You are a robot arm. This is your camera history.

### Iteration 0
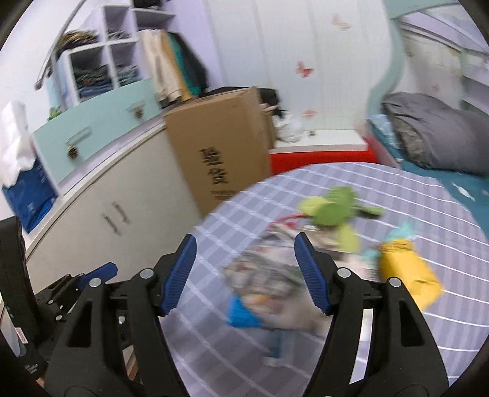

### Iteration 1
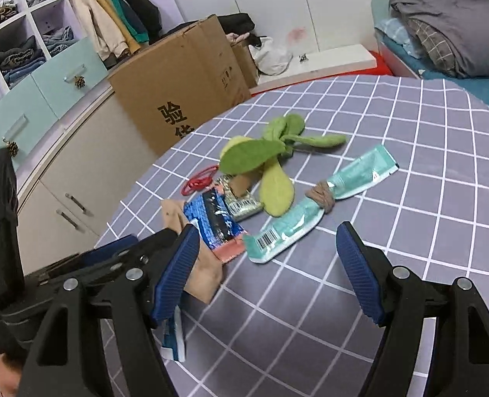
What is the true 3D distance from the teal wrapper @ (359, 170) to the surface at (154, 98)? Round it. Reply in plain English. About 0.88 metres, straight-line.
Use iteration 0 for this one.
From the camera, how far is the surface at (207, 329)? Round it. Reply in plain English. It's 0.16 metres away.
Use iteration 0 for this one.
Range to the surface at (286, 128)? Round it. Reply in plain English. I'd estimate 1.23 metres.
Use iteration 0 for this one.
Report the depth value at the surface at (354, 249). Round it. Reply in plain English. About 0.20 metres.
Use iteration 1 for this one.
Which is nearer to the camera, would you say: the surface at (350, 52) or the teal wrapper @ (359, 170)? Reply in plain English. The closer one is the teal wrapper @ (359, 170).
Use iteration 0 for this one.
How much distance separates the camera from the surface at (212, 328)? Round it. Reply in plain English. Its depth is about 0.17 metres.
